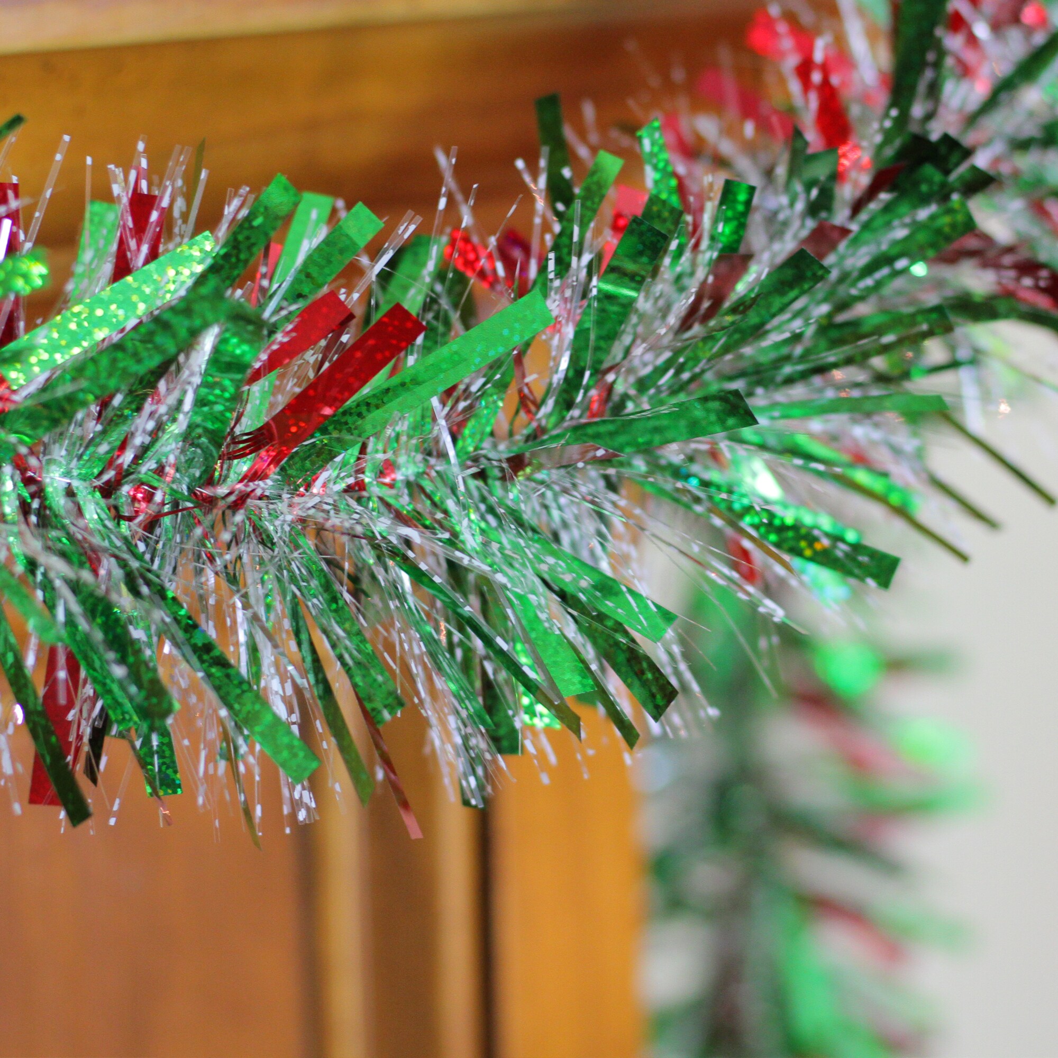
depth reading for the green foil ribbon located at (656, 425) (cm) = 23.2
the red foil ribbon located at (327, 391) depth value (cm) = 22.8
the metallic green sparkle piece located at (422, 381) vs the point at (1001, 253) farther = point at (1001, 253)
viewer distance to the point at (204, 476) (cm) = 22.5
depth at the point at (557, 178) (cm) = 28.1
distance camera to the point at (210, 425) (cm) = 21.7
